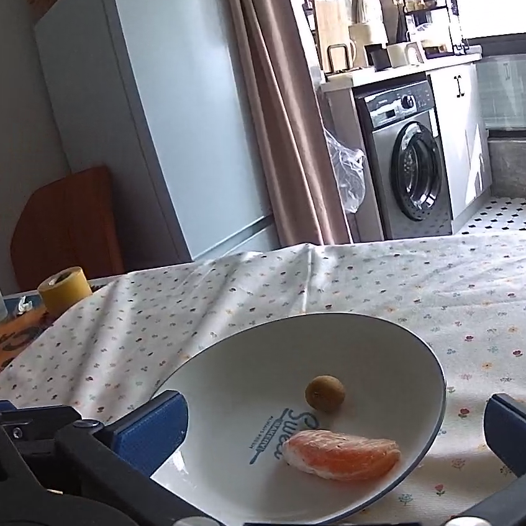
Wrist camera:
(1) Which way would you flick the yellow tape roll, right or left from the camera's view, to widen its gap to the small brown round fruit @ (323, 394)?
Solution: left
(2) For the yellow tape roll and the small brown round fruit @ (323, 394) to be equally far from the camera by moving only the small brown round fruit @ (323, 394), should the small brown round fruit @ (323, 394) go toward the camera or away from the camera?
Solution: away from the camera
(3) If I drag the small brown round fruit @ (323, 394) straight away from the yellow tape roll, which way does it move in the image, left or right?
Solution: right
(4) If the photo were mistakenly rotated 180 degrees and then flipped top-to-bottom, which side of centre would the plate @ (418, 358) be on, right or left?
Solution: left
